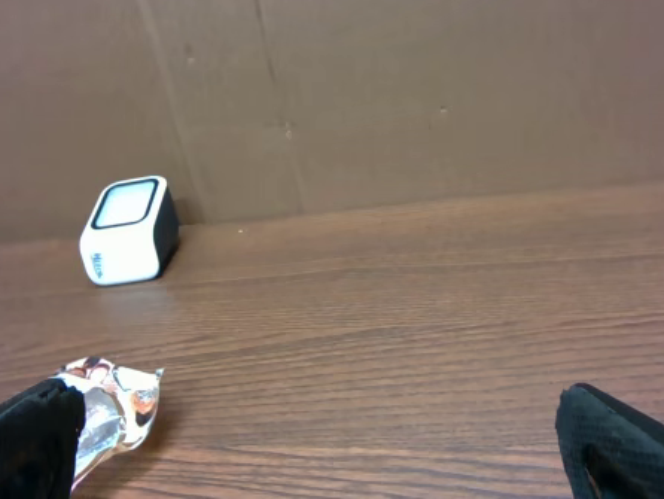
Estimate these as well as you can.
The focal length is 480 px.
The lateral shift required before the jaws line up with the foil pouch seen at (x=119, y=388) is 15.5 centimetres left.
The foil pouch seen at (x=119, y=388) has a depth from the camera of 35.3 centimetres.
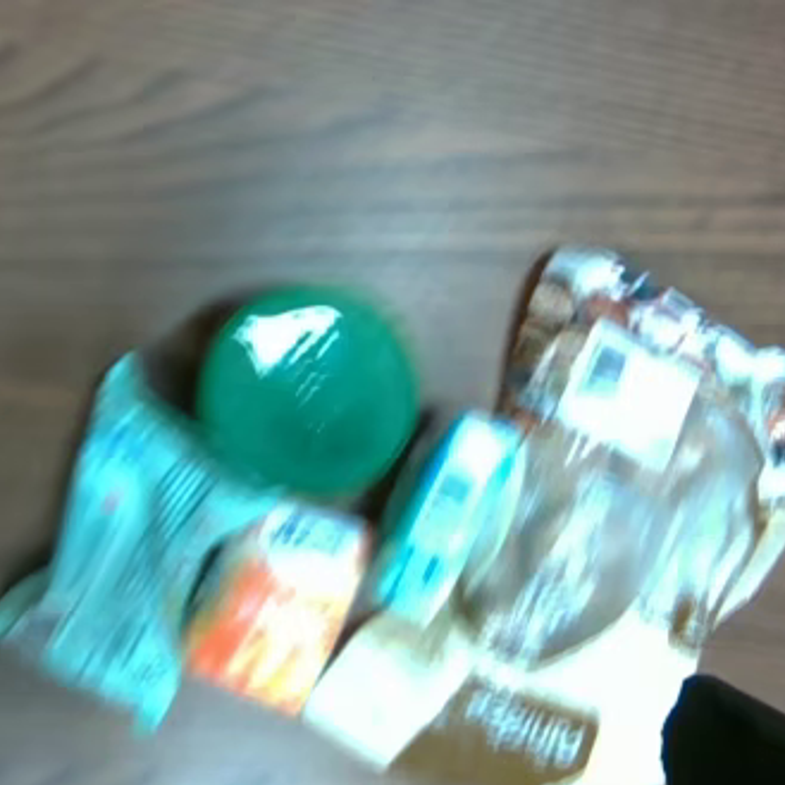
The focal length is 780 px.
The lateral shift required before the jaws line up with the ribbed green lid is 0.4 centimetres right.
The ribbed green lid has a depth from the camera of 22.9 centimetres.
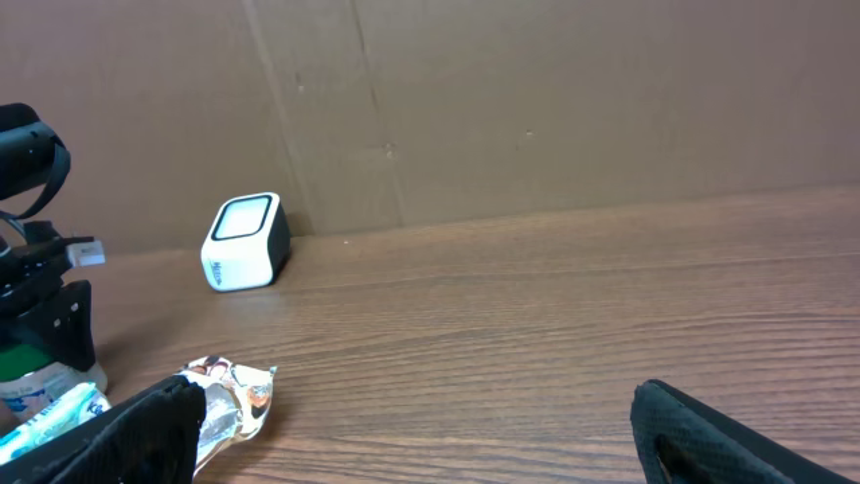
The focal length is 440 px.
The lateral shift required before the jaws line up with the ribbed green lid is 32.0 centimetres left.
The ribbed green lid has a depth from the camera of 34.1 centimetres.
